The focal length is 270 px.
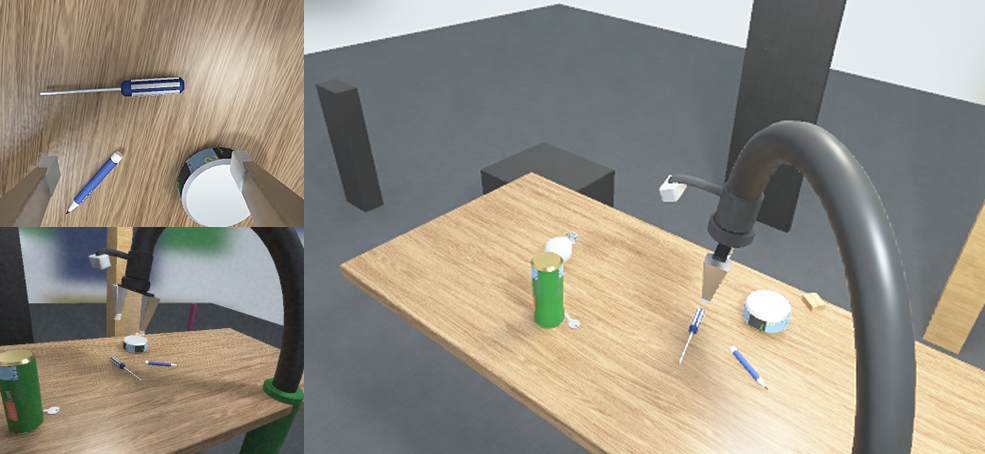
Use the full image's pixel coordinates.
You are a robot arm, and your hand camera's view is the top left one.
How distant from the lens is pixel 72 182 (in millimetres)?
296

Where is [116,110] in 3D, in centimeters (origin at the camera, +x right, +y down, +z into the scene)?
(-3.6, -0.2, 27.4)

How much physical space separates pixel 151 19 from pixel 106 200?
20.5cm

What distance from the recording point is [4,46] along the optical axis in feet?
0.80

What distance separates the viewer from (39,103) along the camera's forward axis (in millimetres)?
265

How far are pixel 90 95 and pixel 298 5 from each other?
21.5 centimetres

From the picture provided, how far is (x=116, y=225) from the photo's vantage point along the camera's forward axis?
32.0cm

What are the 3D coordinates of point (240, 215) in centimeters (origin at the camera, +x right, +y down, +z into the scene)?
(9.3, 10.8, 28.4)

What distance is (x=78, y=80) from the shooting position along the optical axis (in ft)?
0.85

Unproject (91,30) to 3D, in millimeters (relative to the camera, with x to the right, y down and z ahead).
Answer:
(-57, -77, 246)

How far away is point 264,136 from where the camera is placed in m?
0.30

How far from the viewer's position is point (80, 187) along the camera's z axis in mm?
299

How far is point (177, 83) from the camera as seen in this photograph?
9.94 inches

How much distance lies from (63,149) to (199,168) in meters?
0.14

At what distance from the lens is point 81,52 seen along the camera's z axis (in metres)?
0.25

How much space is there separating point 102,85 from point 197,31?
0.10 metres
